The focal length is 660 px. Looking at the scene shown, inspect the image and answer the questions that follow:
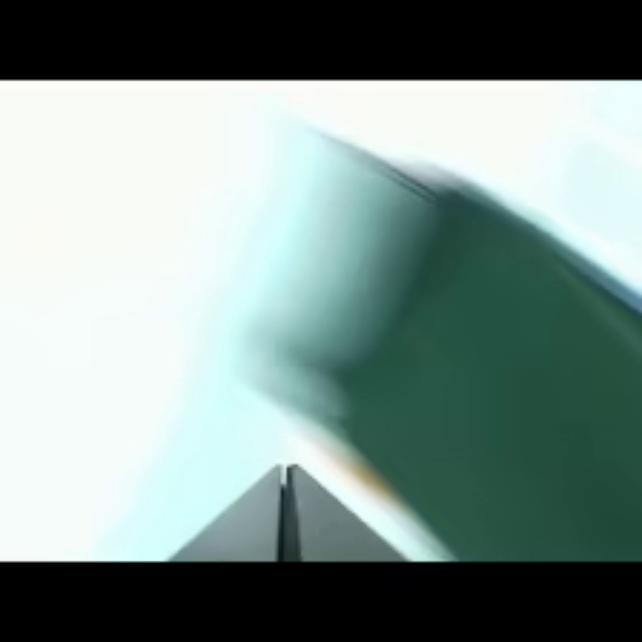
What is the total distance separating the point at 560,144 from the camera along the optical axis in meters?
0.417

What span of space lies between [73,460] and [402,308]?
30.7 cm

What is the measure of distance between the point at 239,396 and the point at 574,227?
0.261 m

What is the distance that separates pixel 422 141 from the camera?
445 millimetres

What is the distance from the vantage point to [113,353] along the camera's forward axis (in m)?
0.535

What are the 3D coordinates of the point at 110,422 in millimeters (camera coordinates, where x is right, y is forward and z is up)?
(-140, 547, -55)

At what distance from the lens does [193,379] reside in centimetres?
51.6

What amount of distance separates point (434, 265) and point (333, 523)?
0.324 m

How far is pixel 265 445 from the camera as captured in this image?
19.85 inches

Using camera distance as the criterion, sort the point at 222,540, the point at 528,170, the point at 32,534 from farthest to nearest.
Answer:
the point at 32,534, the point at 528,170, the point at 222,540

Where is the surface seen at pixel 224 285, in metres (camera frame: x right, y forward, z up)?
(-0.040, 0.494, 0.054)

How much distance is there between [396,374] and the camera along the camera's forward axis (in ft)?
1.490

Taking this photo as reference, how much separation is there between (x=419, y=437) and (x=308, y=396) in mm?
87

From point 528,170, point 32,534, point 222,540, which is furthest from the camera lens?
point 32,534

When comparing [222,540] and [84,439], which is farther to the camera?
[84,439]

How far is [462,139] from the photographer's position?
0.437m

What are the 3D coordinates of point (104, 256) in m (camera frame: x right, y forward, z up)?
(-0.138, 0.522, 0.080)

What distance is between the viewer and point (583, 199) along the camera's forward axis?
0.412m

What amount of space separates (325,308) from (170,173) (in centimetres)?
15.3

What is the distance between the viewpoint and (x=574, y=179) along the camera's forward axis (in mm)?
414

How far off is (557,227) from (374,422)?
0.175m

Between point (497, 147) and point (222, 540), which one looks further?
point (497, 147)
